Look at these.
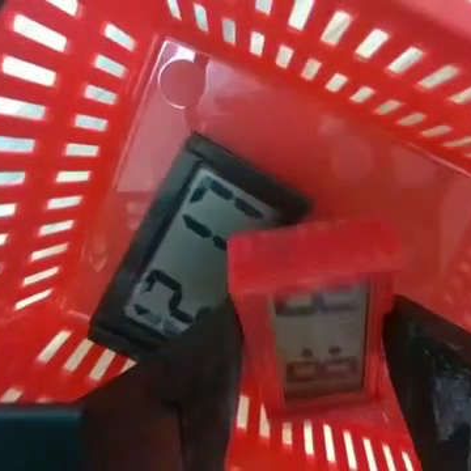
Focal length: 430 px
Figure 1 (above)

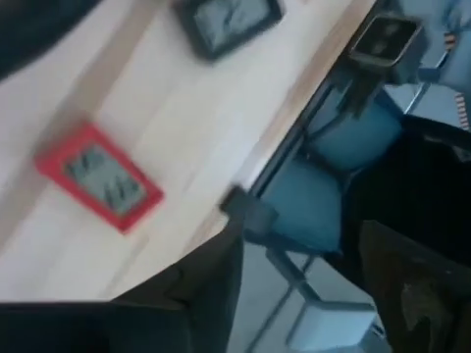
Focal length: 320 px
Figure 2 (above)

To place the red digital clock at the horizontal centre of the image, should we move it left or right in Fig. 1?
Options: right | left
left

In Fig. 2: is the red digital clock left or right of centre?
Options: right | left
left

